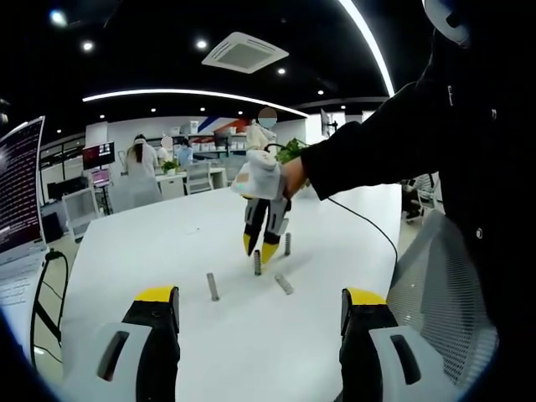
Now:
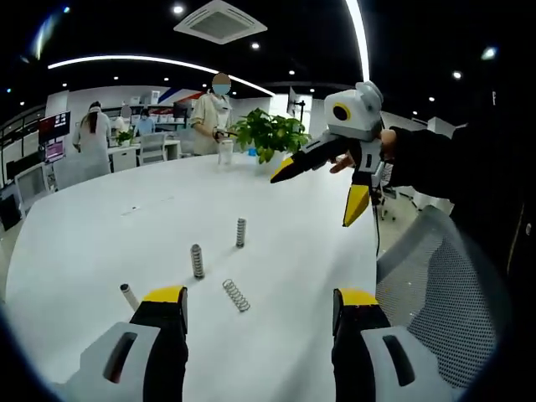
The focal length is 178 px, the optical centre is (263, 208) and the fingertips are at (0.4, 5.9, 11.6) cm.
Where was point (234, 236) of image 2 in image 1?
[283, 246]
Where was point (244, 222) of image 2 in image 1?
[290, 235]
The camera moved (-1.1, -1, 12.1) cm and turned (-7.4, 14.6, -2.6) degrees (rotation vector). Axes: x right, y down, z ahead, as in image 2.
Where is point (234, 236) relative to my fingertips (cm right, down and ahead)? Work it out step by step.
In image 1: (283, 246)
Lens distortion: too large to triangulate
Estimated depth ≈ 35.4 cm
Right of the camera = (x − centre x) × depth ÷ focal length = (234 − 263) × 35.4 ÷ 178 = -5.8 cm
Down from the camera = (y − centre y) × depth ÷ focal length = (236 − 208) × 35.4 ÷ 178 = 5.6 cm
From the fingertips = (right, down, depth) − fingertips = (-5.8, 5.6, 35.4) − (0.4, 5.9, 11.6) = (-6.2, -0.3, 23.8) cm
Between the fingers? no
